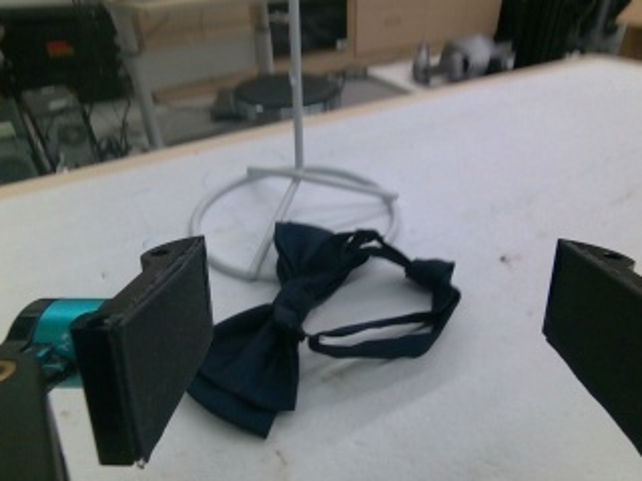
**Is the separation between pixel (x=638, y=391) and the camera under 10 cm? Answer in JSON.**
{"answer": true}

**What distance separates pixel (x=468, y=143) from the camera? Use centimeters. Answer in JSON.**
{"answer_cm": 39}

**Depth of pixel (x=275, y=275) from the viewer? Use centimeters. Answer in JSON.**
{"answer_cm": 24}

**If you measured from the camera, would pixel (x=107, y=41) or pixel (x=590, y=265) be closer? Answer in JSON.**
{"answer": "pixel (x=590, y=265)"}

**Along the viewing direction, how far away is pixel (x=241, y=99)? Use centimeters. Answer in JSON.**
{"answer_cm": 123}

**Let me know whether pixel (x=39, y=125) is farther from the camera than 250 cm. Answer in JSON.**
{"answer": false}

